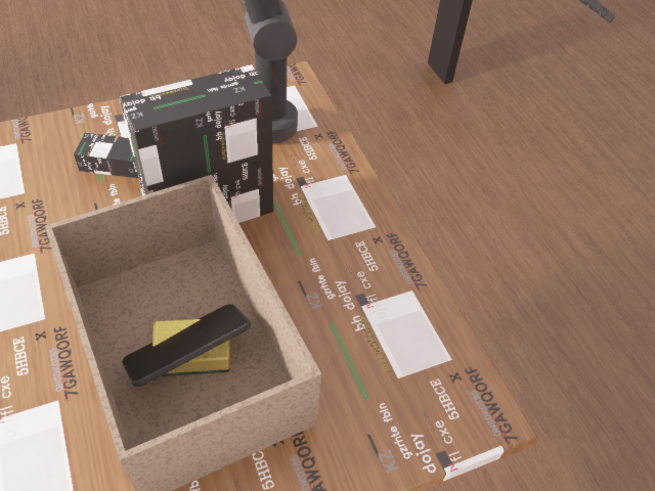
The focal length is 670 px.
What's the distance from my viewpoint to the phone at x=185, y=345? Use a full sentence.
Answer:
The depth at the phone at x=185, y=345 is 737 mm.
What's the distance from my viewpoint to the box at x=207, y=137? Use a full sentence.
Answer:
The depth at the box at x=207, y=137 is 783 mm.
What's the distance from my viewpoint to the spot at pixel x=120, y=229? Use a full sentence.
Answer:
The depth at the spot at pixel x=120, y=229 is 800 mm.
